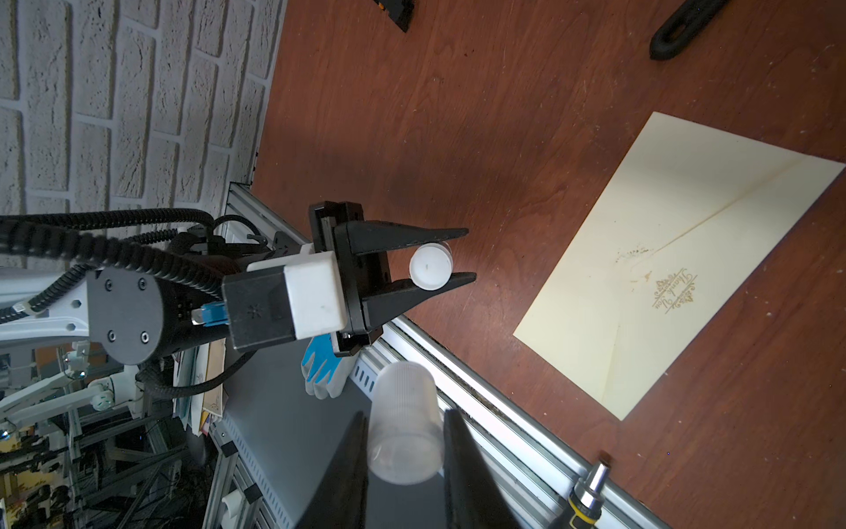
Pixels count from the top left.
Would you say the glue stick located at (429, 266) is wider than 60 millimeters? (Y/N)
N.
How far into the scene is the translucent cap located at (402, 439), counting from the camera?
84 millimeters.
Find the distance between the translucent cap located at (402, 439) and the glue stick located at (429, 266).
107 millimeters.
